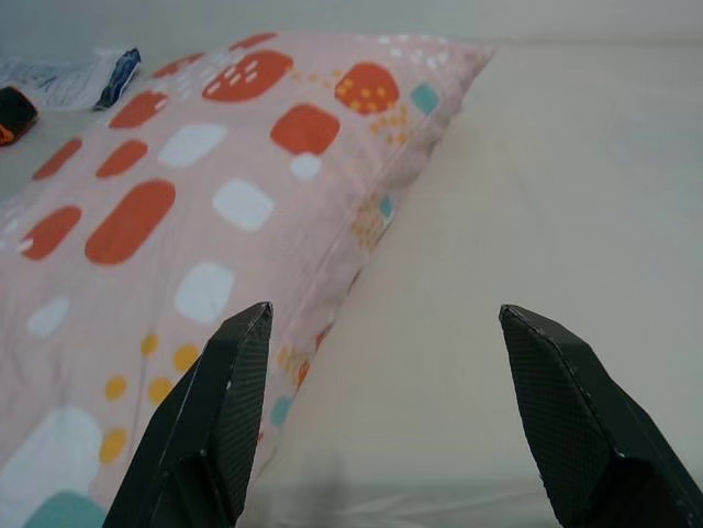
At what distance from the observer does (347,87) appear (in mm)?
388

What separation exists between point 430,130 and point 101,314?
0.324 meters

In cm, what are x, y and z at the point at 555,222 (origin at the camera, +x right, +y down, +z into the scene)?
(21.3, -3.9, 46.8)

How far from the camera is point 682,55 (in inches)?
30.25

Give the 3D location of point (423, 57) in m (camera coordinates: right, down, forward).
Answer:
(0.072, -0.200, 0.445)

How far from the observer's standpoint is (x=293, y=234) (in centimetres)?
30.4

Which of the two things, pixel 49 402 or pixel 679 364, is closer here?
pixel 49 402

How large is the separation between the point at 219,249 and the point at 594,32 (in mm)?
876

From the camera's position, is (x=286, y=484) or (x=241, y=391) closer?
(x=241, y=391)

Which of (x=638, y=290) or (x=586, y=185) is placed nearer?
(x=638, y=290)

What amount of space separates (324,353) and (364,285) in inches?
3.00

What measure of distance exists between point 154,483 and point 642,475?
6.9cm

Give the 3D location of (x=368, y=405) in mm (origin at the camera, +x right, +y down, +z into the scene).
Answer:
(13, 107, 335)

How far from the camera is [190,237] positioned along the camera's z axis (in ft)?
0.943

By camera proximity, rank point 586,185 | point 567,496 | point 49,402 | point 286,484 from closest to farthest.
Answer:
point 567,496 → point 49,402 → point 286,484 → point 586,185

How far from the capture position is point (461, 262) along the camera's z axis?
428mm

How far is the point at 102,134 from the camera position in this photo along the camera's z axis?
0.388 m

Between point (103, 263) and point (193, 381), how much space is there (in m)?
0.241

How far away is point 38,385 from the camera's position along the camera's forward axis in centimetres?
24.1

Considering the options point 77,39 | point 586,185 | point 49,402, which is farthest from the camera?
point 77,39

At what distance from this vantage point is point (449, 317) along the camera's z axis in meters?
0.385

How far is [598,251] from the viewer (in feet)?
1.440

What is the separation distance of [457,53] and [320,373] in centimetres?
36.0
